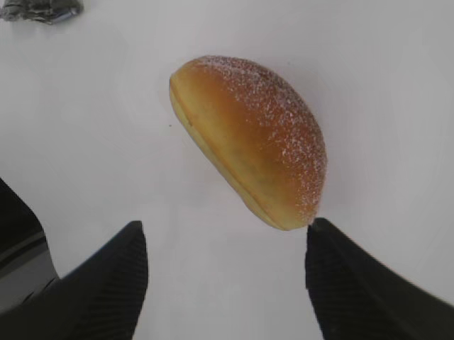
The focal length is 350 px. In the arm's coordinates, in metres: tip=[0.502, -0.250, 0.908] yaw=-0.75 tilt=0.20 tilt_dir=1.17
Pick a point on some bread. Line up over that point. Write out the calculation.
Bread: at (255, 135)
Where the gripper would land: (231, 175)
Error right in the picture ≈ 0.013 m
Error up in the picture ≈ 0.023 m
Picture right, in the arm's axes = (cos(yaw), sin(yaw)) = (cos(-0.75), sin(-0.75)) = (0.732, -0.682)
Picture up, in the arm's axes = (-sin(yaw), cos(yaw)) = (0.682, 0.732)
Move = error right × picture right + error up × picture up = 0.013 × (0.732, -0.682) + 0.023 × (0.682, 0.732) = (0.025, 0.008) m
New position = tip + move = (0.502, -0.250) + (0.025, 0.008) = (0.527, -0.242) m
Length of the move = √(0.025² + 0.008²) = 0.026 m
Lined up to begin with (within 0.02 m)? 0.026 ≥ 0.02, so no
